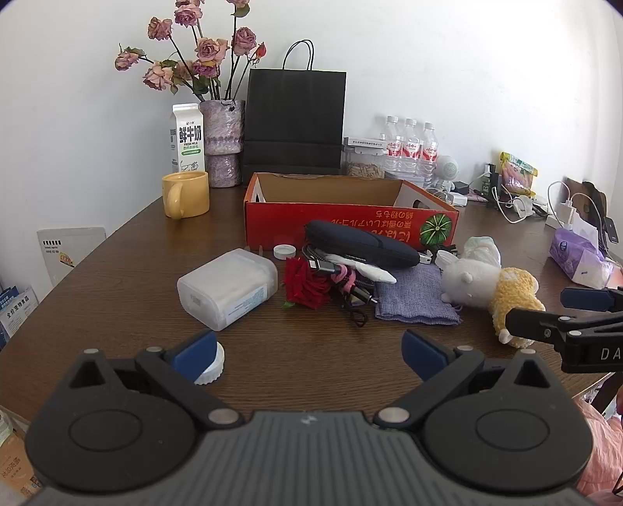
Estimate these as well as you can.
distance from camera to point (371, 312)?
290 mm
Which is the far one, the white-and-yellow plush toy at (506, 292) or the milk carton at (188, 137)?
the milk carton
Which is closer: the dark zip case at (361, 243), the yellow mug at (185, 194)?
the dark zip case
I'd like to know which is nearer the camera: the purple cloth pouch at (416, 295) or point (188, 365).
point (188, 365)
I'd like the distance from the camera to the translucent plastic box at (228, 286).
257 mm
The black paper bag at (294, 120) vs point (325, 362), which is nearer the lens?
point (325, 362)
How far off is point (529, 318) from whoever took this picture?
143 mm
Depth check: which is nearer the camera, point (413, 45) or point (138, 318)?
point (138, 318)
